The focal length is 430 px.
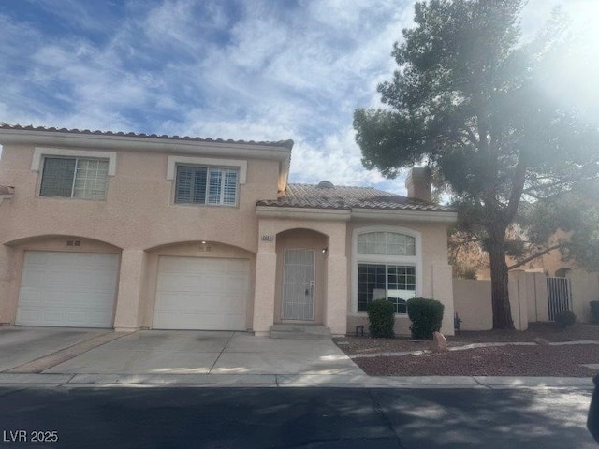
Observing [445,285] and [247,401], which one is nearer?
[247,401]

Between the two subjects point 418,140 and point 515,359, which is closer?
point 515,359

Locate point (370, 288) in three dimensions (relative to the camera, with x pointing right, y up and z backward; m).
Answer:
(2.24, -2.03, -13.62)

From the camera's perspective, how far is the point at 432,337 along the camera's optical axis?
1242 centimetres

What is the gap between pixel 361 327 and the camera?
13039 millimetres

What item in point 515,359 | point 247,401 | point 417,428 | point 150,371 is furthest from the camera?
point 515,359

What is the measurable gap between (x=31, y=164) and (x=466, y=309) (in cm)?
1508

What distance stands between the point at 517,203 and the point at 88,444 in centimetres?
1403

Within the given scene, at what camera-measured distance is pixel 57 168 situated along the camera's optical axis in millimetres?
13375

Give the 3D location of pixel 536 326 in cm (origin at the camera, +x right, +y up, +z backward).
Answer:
(905, -391, -1639)

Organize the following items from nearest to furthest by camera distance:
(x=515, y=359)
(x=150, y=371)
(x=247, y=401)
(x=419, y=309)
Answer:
1. (x=247, y=401)
2. (x=150, y=371)
3. (x=515, y=359)
4. (x=419, y=309)

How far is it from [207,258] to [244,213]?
6.28 ft

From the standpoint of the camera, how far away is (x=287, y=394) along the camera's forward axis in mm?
6543

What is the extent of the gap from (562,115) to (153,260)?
13.0 meters

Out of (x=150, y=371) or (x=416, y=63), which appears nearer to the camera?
(x=150, y=371)

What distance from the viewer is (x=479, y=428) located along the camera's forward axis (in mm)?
5215

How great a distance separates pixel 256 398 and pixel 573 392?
17.1ft

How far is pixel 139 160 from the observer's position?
13.5m

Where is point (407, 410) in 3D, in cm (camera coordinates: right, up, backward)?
(147, -253, -586)

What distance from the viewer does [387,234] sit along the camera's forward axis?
13.9 meters

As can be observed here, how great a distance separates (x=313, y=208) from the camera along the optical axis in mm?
12789

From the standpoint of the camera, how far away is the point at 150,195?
13.3 m

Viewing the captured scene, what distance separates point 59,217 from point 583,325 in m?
19.9
